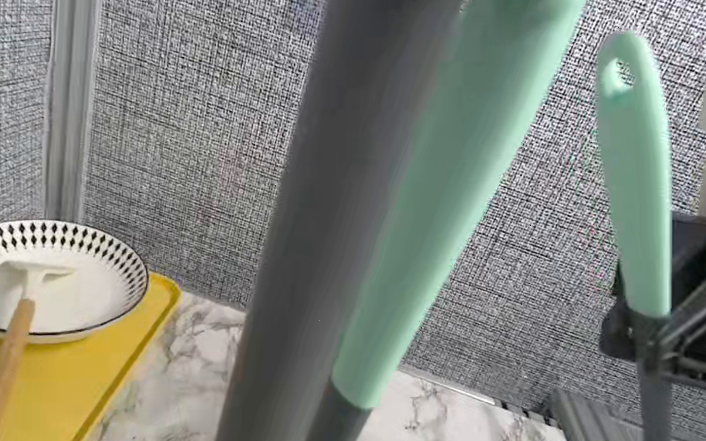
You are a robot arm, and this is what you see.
Q1. I want to know how far pixel [55, 47] is from the camera. Answer in m.
A1. around 0.579 m

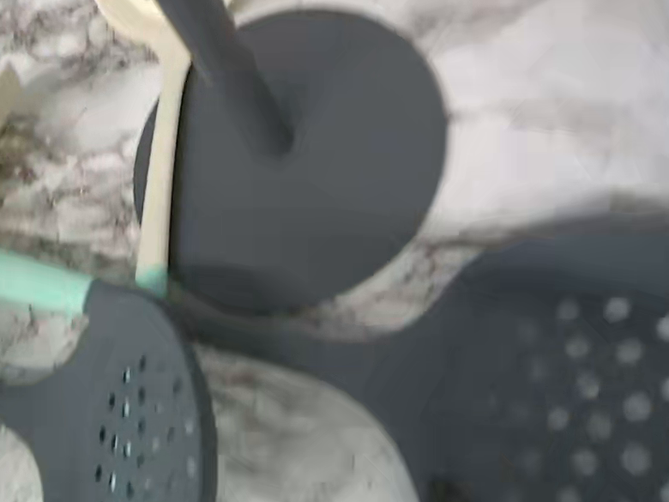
Q2. I want to know how far pixel [631, 27] is from the camera. Answer in m.
A2. around 0.245 m

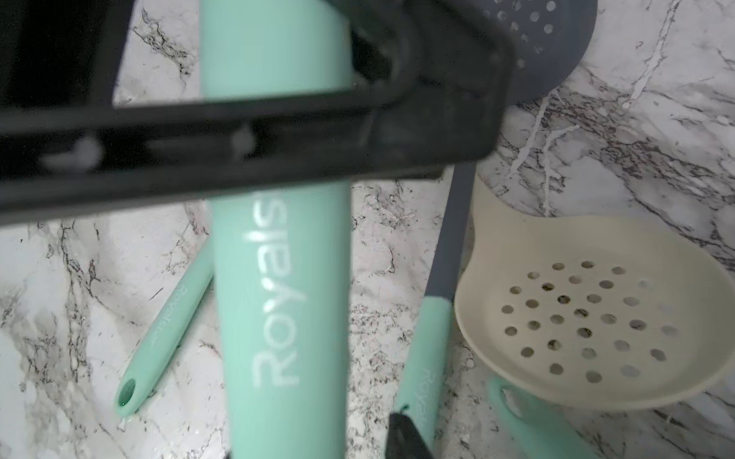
Q3. I want to know how far pixel [471, 403] is from the camera. Answer in m.
A3. around 0.213 m

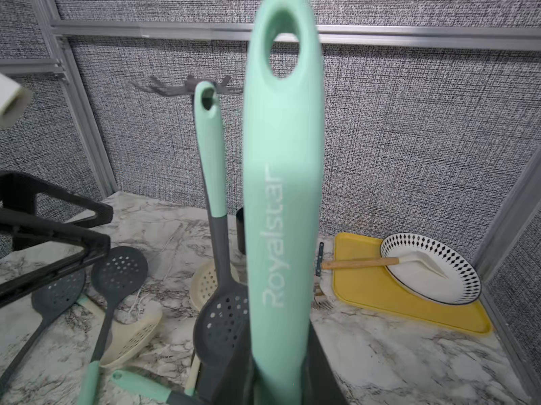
Q4. I want to know how far pixel [525, 198] is from the camera. Answer in m.
A4. around 0.442 m

